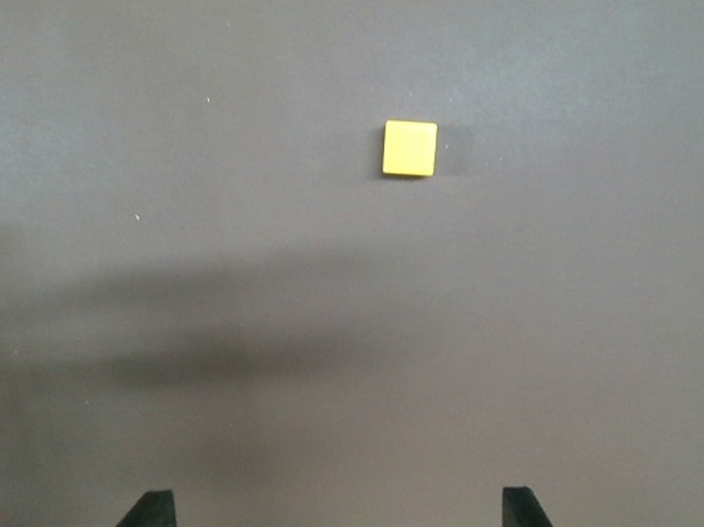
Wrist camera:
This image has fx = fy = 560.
Can you measure point column 108, row 440 to the block at pixel column 409, row 148? In millimeters, please.

About 506mm, straight-line.

Can you measure point column 78, row 188 to point column 96, row 139? In millimeters, please.

About 59mm, straight-line.

Can you measure point column 645, row 377 to point column 574, row 315? In millimeters, please.

About 114mm, straight-line.

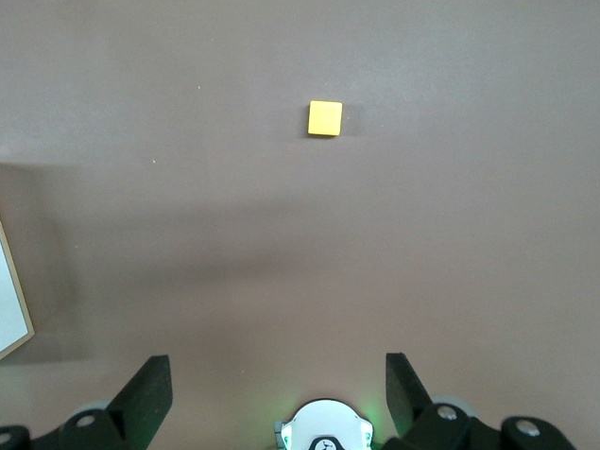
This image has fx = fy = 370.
Can you measure point column 217, row 69 to the block at pixel column 326, row 118? In millimeters, please.

About 199mm, straight-line.

Can you measure point column 232, row 164 to point column 181, row 199? In millimeters, please.

About 115mm, straight-line.

Can you measure point column 402, row 202 to point column 365, row 213? In millimeters, please.

About 67mm, straight-line.

